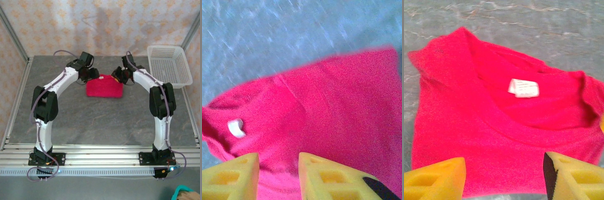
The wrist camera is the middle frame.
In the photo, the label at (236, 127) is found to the left of the gripper.
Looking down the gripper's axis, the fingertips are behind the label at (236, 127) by 71 millimeters.
